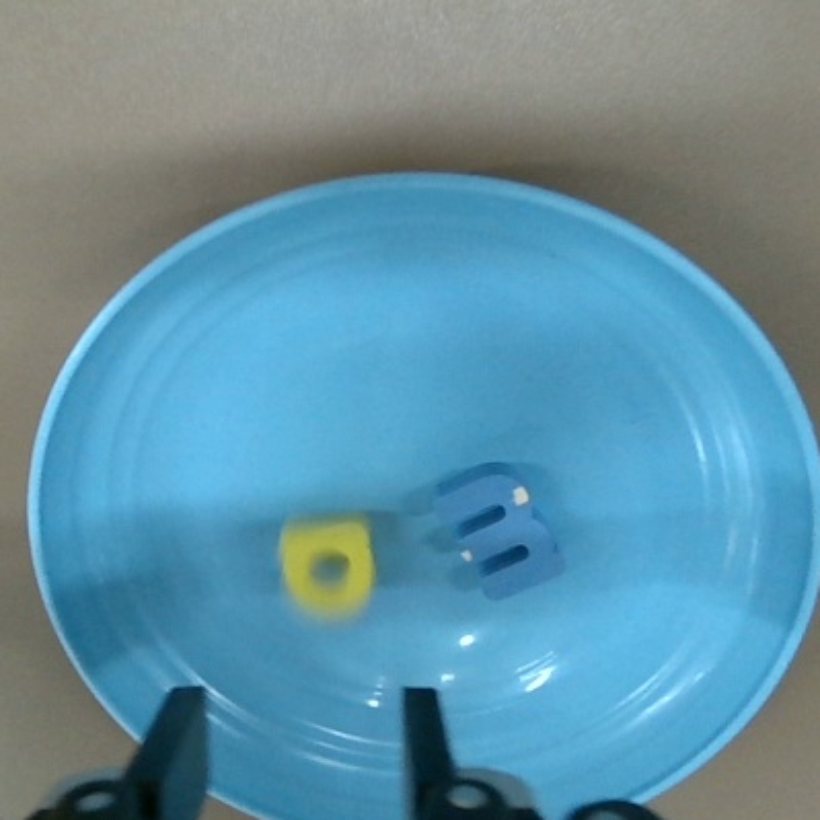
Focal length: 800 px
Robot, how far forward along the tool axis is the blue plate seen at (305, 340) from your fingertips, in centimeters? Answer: 4.2 cm
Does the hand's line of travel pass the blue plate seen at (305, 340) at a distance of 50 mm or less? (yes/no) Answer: no
